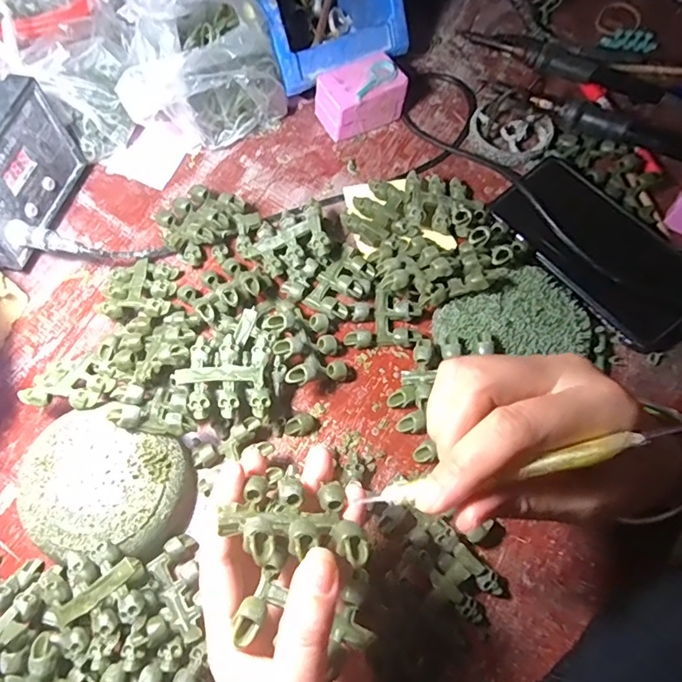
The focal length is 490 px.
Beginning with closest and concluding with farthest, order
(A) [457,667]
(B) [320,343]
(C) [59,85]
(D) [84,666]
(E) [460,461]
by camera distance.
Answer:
(E) [460,461] < (D) [84,666] < (A) [457,667] < (B) [320,343] < (C) [59,85]

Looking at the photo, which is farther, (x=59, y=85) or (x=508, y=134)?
(x=508, y=134)

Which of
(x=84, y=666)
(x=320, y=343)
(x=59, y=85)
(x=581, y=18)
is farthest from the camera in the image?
(x=581, y=18)

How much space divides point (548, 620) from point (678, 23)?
1.954 ft

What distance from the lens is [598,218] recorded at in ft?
1.383

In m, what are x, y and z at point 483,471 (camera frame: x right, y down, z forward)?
(0.054, 0.052, 0.195)

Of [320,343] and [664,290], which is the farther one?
[664,290]

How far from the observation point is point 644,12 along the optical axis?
58.4 centimetres

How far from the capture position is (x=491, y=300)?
0.378 m

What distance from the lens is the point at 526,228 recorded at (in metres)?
0.427

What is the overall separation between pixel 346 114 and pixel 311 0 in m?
0.169

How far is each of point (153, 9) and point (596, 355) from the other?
395 millimetres

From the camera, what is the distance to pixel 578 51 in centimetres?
53.9

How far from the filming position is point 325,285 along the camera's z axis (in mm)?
382

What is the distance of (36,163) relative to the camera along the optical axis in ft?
1.228

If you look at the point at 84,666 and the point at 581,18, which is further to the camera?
the point at 581,18

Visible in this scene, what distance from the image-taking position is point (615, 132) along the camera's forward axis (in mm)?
430

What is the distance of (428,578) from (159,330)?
251mm

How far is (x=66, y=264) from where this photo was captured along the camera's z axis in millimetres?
391

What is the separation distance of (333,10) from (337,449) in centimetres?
43.7

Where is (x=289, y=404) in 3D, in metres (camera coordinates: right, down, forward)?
(-0.039, 0.047, 0.351)

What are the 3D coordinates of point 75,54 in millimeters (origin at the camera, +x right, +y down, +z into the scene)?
(-214, -226, 396)

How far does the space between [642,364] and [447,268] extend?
6.30 inches
